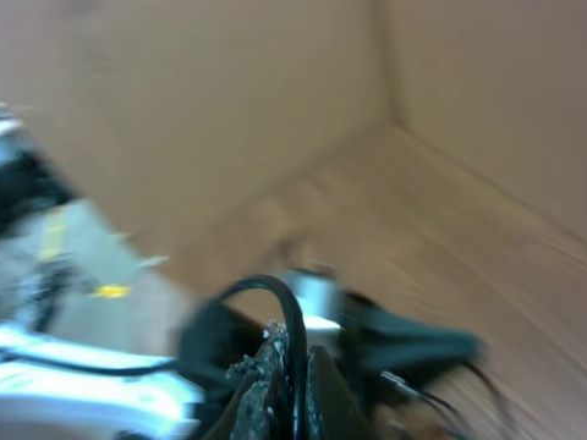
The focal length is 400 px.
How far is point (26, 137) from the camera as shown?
2.481 feet

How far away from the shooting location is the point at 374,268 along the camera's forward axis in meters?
0.745

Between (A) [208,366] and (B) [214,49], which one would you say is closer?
(A) [208,366]

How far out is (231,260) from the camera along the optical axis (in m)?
0.906

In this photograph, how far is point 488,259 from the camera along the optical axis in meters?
0.669

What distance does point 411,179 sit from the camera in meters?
0.882

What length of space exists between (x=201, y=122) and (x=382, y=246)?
0.469 m

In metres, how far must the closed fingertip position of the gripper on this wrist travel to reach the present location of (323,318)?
0.161

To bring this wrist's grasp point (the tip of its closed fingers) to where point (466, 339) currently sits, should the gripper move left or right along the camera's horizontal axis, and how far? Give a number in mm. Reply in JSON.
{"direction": "right", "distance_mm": 116}

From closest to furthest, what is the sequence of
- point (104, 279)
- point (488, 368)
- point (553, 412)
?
point (553, 412) → point (488, 368) → point (104, 279)

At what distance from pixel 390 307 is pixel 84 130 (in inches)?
26.50

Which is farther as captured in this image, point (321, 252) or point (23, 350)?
point (321, 252)

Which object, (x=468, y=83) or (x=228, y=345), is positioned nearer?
(x=228, y=345)

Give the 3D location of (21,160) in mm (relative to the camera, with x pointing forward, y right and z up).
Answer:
(3315, -2247, 492)

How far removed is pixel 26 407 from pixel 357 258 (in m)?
0.580

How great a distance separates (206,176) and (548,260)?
2.351 feet

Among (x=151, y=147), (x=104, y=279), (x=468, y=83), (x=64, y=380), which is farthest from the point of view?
(x=104, y=279)

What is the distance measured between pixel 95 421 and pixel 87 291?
2433mm

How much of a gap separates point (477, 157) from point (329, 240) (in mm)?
344

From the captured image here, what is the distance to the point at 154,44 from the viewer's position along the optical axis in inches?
29.72

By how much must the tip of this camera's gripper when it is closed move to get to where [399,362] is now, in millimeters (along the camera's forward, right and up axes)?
(173, 70, -62)

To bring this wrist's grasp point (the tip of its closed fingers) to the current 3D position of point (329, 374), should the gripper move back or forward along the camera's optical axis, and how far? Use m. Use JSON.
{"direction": "back", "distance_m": 0.020}

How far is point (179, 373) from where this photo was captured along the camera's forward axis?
1.020 feet

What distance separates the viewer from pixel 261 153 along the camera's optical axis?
970 mm

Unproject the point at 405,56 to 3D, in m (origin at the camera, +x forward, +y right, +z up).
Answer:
(0.849, 0.243, 0.354)

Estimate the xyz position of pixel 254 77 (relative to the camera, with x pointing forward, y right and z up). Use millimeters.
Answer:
(863, -83, 310)

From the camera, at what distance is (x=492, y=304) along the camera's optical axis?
61.1cm
